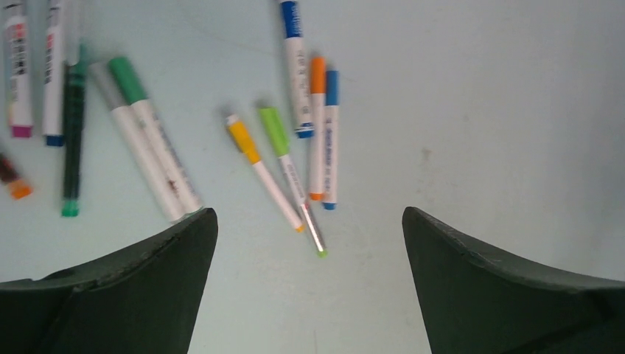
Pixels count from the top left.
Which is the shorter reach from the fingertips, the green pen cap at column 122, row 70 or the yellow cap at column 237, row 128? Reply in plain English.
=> Comparing the green pen cap at column 122, row 70 with the yellow cap at column 237, row 128, the fingertips are nearer to the yellow cap.
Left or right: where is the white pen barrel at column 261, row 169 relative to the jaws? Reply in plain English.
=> To reach the white pen barrel at column 261, row 169, the hand has to go left.
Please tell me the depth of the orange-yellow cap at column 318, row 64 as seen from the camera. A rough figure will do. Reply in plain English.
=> Along the camera's viewing axis, the orange-yellow cap at column 318, row 64 is 27 cm out.
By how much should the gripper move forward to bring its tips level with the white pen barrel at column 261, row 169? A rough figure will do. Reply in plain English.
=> Looking down the gripper's axis, the fingertips are behind the white pen barrel at column 261, row 169 by 9 cm.
